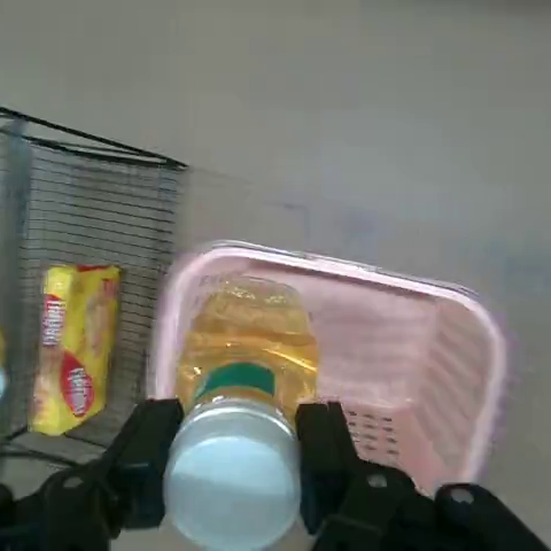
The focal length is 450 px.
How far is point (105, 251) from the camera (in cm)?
58.8
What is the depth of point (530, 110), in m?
0.482
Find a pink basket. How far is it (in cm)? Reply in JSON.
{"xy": [413, 366], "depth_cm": 52.5}
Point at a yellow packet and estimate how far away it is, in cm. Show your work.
Position in the image: (79, 293)
Endpoints: (67, 429), (83, 267)
Size in the image = √((83 − 67)² + (429 − 267)²) = 163 px
True size ≈ 20.0 cm
Depth = focal length × true size ÷ size in the image = 450 × 20.0 ÷ 163 = 55.2 cm
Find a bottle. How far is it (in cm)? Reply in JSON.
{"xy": [250, 505], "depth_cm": 11.0}
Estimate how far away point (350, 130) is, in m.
0.518
